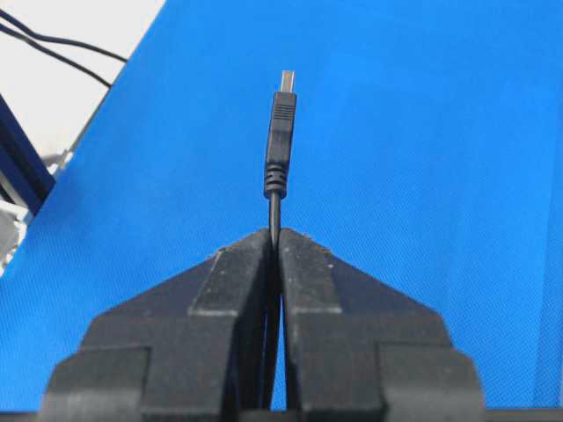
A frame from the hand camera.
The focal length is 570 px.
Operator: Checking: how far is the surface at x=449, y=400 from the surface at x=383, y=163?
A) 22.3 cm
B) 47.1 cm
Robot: A
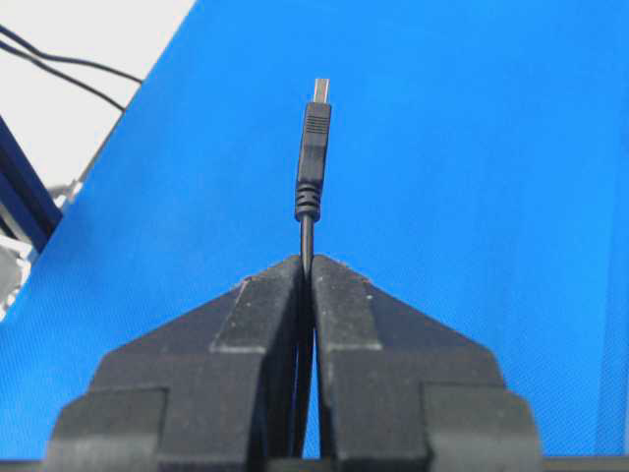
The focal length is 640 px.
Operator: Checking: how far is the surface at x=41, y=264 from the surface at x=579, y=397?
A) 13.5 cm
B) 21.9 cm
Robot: B
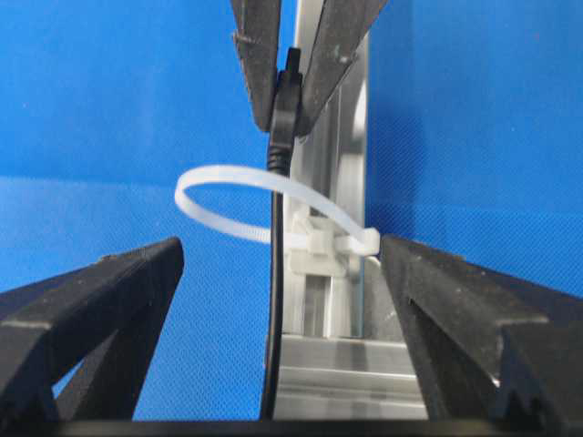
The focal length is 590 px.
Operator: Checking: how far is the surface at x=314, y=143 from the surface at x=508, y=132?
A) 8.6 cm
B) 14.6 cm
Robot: A
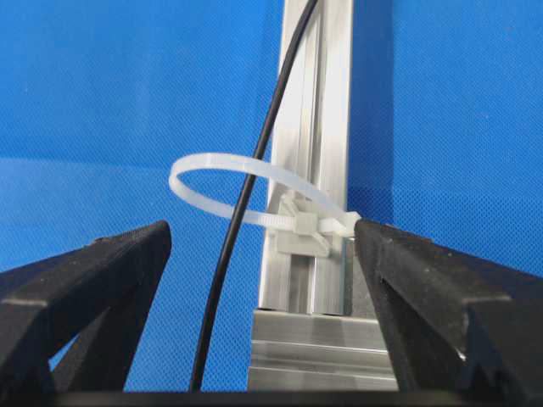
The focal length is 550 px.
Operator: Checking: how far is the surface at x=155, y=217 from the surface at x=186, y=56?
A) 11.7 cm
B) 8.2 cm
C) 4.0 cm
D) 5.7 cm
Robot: B
